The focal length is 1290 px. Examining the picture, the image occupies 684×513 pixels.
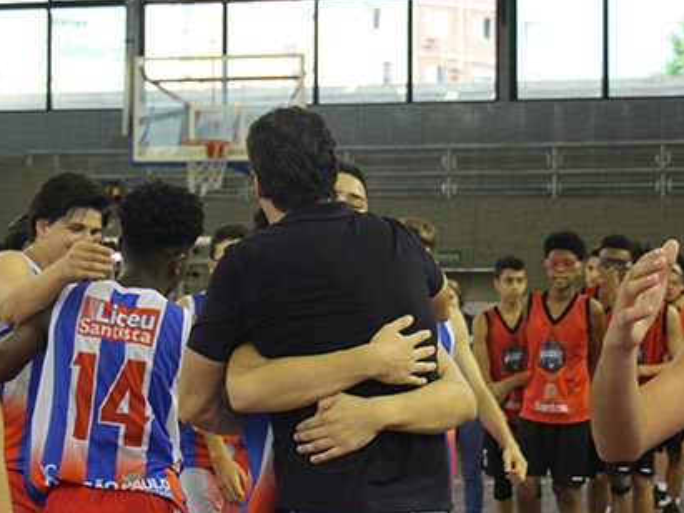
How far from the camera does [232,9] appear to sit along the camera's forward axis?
2227cm

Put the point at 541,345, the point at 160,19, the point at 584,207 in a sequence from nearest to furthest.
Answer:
the point at 541,345 → the point at 584,207 → the point at 160,19

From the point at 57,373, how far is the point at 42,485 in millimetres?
333

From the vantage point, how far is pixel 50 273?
3.65m

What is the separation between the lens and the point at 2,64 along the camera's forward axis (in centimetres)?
2298

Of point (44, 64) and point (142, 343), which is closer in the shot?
point (142, 343)

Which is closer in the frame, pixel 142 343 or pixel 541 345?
pixel 142 343

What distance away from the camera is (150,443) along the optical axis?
384 cm

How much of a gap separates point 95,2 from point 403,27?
5.49m

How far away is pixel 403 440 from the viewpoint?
2841 mm

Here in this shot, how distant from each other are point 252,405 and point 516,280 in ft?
19.3

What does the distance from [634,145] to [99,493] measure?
55.5 ft

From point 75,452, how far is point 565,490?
4520 millimetres

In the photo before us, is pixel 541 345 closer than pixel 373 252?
No

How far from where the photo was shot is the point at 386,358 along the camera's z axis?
9.17ft

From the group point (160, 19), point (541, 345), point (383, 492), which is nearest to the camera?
point (383, 492)

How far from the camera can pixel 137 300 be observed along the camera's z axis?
3.95 metres

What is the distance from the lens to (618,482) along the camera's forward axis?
7.80 metres

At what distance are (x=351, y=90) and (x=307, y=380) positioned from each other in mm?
19392

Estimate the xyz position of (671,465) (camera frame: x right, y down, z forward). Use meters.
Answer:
(2.62, 1.66, 10.29)

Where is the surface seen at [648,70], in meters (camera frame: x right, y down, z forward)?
(4.91, -2.98, 20.72)

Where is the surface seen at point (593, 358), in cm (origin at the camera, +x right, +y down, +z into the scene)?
(161, 66, 828)

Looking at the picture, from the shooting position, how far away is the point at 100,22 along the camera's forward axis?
74.1 feet
